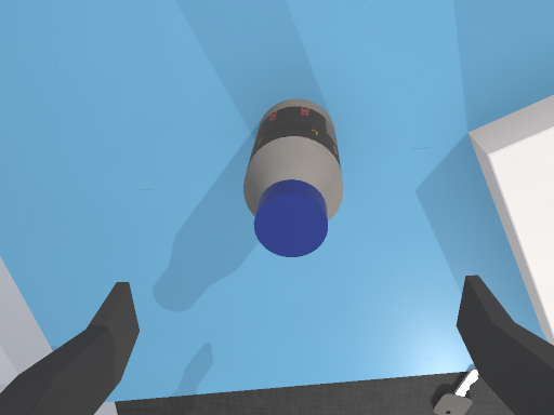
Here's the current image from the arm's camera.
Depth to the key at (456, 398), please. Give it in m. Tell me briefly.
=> Close to 0.38 meters.
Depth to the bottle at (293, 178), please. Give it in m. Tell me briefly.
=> Close to 0.20 meters.
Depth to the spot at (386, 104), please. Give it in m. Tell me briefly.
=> Close to 0.27 meters.
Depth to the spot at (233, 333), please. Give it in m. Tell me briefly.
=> Close to 0.36 meters.
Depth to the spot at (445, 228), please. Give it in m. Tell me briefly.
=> Close to 0.31 meters.
